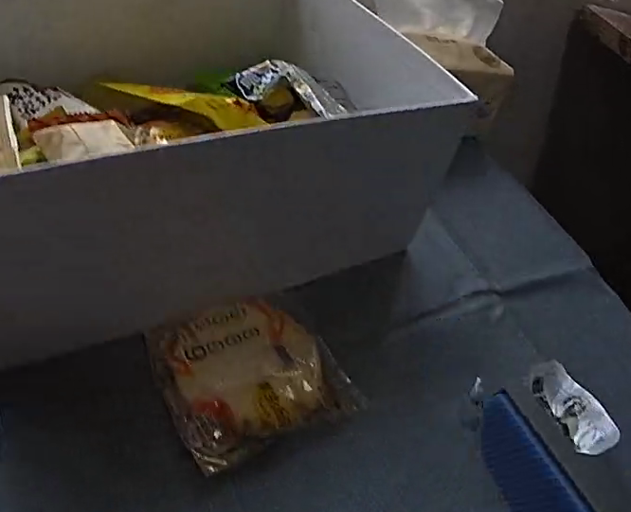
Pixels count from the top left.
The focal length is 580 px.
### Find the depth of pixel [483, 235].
42.8 centimetres or so.

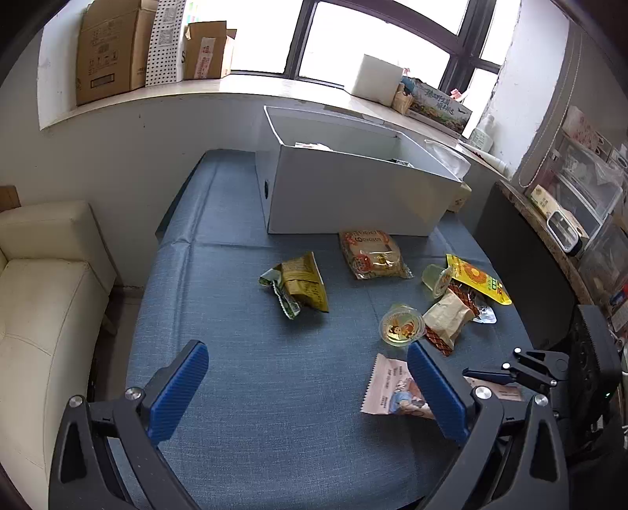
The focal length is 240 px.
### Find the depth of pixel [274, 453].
14.9 centimetres or so.

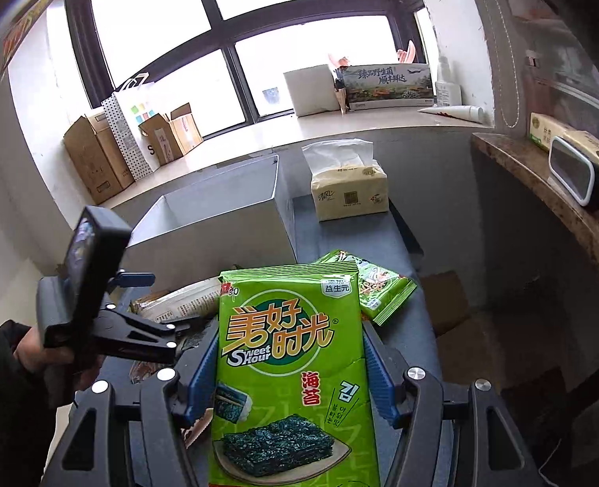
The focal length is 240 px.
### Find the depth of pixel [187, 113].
91.6 centimetres or so.

